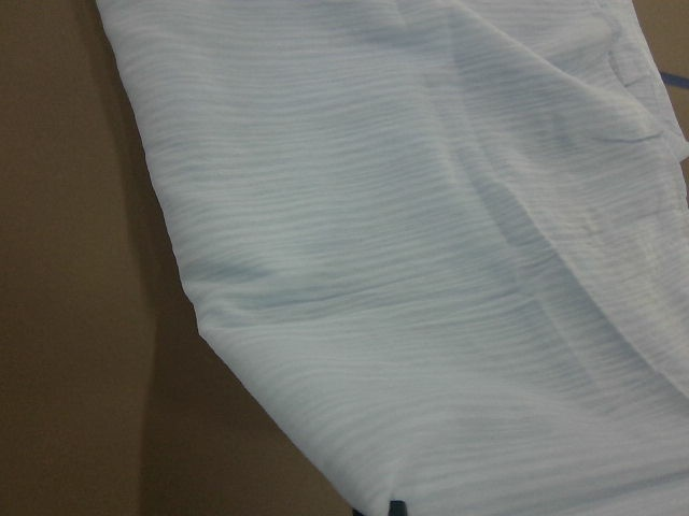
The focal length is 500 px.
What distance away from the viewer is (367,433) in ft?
0.598

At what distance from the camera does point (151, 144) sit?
24.8cm

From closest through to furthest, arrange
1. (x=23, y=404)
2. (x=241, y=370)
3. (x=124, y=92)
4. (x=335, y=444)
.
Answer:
(x=335, y=444)
(x=241, y=370)
(x=23, y=404)
(x=124, y=92)

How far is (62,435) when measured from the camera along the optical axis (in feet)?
0.760

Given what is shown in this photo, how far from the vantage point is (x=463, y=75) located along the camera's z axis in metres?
0.306

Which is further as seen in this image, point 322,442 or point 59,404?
point 59,404

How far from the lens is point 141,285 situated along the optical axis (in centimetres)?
25.1

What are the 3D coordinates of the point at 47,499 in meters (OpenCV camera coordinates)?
(-0.135, 0.109, 0.226)

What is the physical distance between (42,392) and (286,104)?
18.6 cm

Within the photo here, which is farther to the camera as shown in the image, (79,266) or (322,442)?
(79,266)

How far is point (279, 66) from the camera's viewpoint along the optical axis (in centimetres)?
27.4

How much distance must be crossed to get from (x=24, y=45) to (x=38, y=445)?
0.198 meters

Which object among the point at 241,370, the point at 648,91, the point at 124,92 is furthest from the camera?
the point at 648,91

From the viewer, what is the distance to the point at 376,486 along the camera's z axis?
16.9 centimetres

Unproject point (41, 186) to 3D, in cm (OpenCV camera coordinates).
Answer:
(-14.9, -3.7, 24.6)

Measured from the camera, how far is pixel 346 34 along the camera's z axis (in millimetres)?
290

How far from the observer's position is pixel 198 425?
0.819 feet

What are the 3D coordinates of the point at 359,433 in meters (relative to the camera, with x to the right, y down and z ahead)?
(0.005, 0.062, 0.181)

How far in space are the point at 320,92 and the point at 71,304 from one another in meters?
0.168

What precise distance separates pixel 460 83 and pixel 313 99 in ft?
0.311

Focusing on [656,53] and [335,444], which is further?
[656,53]

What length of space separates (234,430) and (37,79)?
0.205 m

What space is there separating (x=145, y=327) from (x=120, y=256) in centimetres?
3.8
